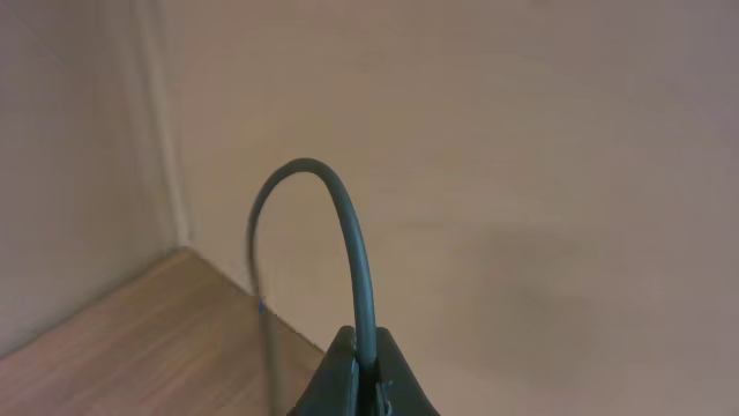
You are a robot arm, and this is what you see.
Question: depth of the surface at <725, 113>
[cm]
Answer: Its depth is about 18 cm.

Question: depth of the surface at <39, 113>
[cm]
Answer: Its depth is about 39 cm.

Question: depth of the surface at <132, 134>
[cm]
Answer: Its depth is about 49 cm.

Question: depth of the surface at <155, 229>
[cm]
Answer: Its depth is about 61 cm.

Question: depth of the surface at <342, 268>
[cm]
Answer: Its depth is about 44 cm.

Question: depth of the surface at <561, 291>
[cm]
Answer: Its depth is about 29 cm.

